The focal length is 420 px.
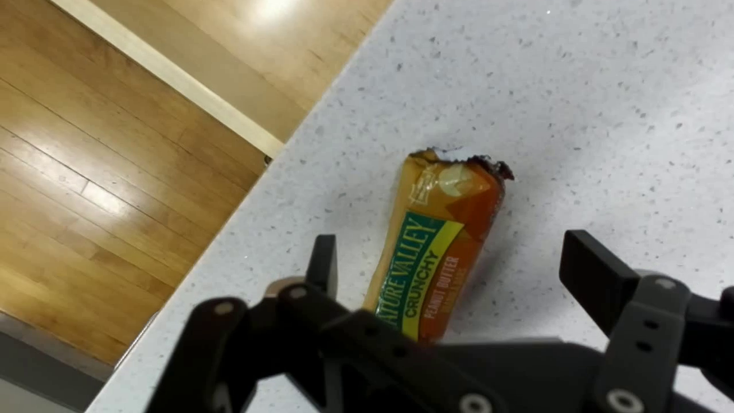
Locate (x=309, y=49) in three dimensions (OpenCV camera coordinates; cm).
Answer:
(-4.6, -11.4, 31.3)

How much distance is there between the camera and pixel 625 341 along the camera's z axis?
3.30 inches

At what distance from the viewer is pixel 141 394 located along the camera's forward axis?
0.247 m

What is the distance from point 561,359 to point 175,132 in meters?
1.131

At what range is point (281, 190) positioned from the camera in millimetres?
193

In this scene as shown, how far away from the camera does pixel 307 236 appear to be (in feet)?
0.667

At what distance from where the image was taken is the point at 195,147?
3.545 feet

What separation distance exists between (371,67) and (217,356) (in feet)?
0.409

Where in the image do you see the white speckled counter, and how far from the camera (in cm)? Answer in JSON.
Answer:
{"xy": [573, 115], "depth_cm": 17.9}

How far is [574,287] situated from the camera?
0.494ft

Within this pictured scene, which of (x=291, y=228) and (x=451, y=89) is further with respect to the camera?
(x=291, y=228)

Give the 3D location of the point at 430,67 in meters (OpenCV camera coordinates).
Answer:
(0.024, -0.055, 0.171)

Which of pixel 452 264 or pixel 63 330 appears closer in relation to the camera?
pixel 452 264

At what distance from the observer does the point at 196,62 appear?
25.4cm

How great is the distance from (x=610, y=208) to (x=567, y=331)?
7.4 cm

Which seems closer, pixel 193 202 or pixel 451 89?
pixel 451 89

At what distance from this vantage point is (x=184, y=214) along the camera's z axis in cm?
116.2

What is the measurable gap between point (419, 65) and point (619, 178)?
0.106 m
